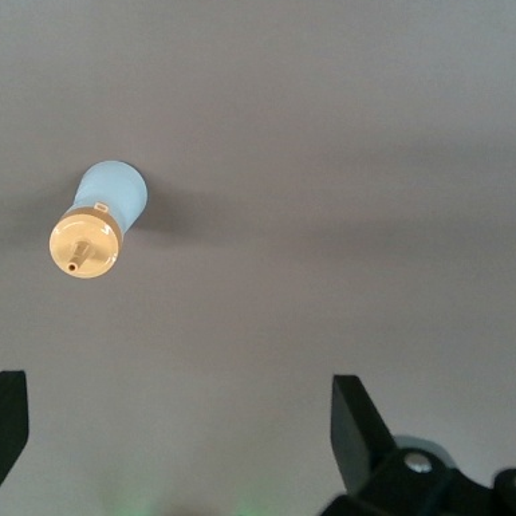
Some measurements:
[request] So if I just push forward from here, do I pass within 3.4 cm of the sauce bottle near <101, 223>? Write 1 for yes and 0 for no.
[reply] 0
[request] How far ahead of the fingertips, along the gripper's axis, is the sauce bottle near <101, 223>?
[reply] 23.3 cm
